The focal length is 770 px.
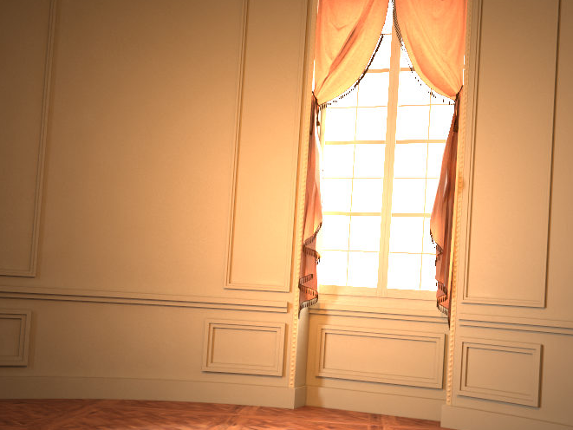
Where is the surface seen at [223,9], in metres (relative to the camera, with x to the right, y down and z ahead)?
(-0.54, -1.77, 6.81)

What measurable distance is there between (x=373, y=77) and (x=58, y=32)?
263cm

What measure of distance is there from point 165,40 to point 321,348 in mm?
2955

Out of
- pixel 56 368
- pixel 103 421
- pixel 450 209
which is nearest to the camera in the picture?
pixel 103 421

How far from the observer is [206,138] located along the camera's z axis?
6.70m

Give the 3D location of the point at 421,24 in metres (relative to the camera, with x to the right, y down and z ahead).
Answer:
(1.11, -1.56, 6.35)

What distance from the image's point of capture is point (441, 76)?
20.2ft

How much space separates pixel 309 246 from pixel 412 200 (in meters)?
0.95

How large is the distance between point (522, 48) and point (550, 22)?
0.27 meters

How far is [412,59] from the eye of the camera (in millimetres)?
6360

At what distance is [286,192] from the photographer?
259 inches

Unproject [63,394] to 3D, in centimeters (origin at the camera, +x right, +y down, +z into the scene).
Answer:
(-180, 146, 630)

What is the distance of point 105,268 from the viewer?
21.3ft

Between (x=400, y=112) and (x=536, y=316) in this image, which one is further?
(x=400, y=112)

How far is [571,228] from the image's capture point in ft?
17.3

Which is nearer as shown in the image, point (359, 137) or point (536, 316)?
point (536, 316)

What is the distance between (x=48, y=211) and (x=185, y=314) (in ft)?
4.55

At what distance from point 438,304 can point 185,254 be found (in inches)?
85.3

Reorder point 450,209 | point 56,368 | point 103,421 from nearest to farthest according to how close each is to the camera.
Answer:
1. point 103,421
2. point 450,209
3. point 56,368

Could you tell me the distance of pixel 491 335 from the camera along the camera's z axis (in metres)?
5.66

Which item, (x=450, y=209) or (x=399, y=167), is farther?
(x=399, y=167)

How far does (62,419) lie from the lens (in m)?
5.39

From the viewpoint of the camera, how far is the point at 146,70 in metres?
6.70
